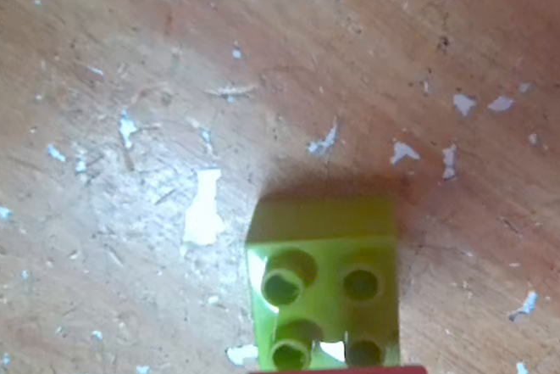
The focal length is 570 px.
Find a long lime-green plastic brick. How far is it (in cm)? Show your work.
Pixel: (323, 276)
Endpoints: (252, 286), (397, 280)
Span in pixels = sqrt((397 - 252)**2 + (286 - 280)**2) = 145 px
True span ~ 3.0 cm
Distance = focal length * true span / span in pixels = 570 * 3.0 / 145 = 11.8 cm
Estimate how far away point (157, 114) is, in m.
0.130
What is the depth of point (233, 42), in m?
0.124
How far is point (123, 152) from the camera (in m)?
0.133
